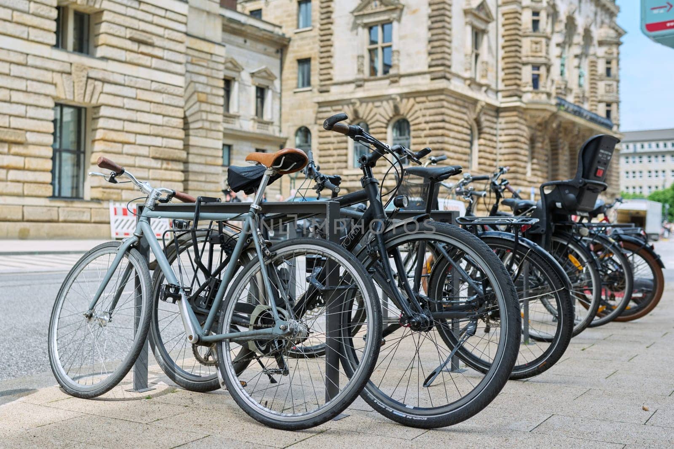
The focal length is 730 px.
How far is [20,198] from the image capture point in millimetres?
20547

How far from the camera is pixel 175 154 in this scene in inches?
977

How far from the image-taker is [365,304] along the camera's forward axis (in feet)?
9.78

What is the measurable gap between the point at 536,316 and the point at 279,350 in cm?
233

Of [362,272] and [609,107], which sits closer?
[362,272]

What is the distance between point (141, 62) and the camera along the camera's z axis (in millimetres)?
23859

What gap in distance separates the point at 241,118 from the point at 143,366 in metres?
35.5

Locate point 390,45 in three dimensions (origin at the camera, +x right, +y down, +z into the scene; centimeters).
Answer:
(268, -901, 3662)

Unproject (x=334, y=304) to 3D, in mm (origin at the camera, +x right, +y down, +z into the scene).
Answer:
(-12, 353, 3227)

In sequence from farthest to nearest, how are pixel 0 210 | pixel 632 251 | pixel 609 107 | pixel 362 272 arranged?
pixel 609 107, pixel 0 210, pixel 632 251, pixel 362 272

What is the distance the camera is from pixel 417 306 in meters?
3.23

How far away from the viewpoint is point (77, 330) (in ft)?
13.6

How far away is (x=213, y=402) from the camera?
3.63m

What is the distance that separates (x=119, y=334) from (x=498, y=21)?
3852 cm

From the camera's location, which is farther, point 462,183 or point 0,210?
point 0,210

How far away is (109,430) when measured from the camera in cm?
308

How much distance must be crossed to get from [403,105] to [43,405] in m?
33.0

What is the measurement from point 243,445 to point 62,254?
15449mm

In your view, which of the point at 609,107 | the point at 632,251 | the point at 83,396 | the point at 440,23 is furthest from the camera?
the point at 609,107

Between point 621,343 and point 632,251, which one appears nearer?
point 621,343

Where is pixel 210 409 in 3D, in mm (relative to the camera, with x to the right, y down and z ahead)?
(-604, 884, 3471)

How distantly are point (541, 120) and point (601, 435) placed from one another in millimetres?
41350

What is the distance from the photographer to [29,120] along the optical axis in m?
20.8
